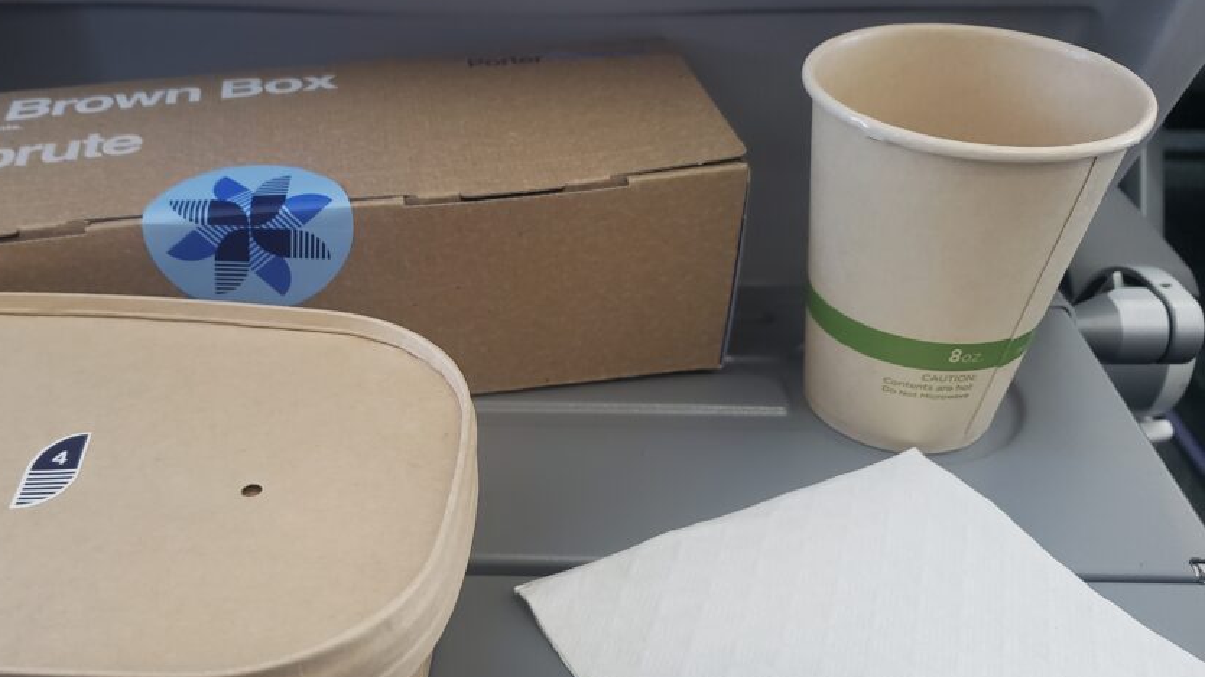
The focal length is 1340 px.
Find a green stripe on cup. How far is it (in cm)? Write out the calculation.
Location: (909, 345)
Edge pixels: (815, 321), (1019, 357)
Size in the image = √((1019 - 815)² + (357 - 321)²) = 207 px
Actual size ≈ 5.1 cm
Distance = focal length · actual size / size in the image = 1340 · 5.1 / 207 = 33.0 cm
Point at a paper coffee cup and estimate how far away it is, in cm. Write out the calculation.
Location: (947, 217)
Edge pixels: (867, 442), (1015, 33)
Size in the image = √((1015 - 867)² + (442 - 33)²) = 435 px
Actual size ≈ 10.7 cm
Distance = focal length · actual size / size in the image = 1340 · 10.7 / 435 = 33.0 cm
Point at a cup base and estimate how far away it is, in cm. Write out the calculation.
Location: (884, 438)
Edge pixels: (811, 409), (973, 443)
Size in the image = √((973 - 811)² + (443 - 409)²) = 166 px
Actual size ≈ 4.4 cm
Distance = focal length · actual size / size in the image = 1340 · 4.4 / 166 = 35.5 cm
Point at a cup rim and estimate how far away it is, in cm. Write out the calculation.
Location: (978, 147)
Edge pixels: (805, 81), (1156, 117)
Size in the image = √((1156 - 805)² + (117 - 81)²) = 353 px
Actual size ≈ 7.8 cm
Distance = focal length · actual size / size in the image = 1340 · 7.8 / 353 = 29.6 cm
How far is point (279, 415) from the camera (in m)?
0.294
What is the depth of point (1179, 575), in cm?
31.6
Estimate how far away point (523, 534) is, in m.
0.332
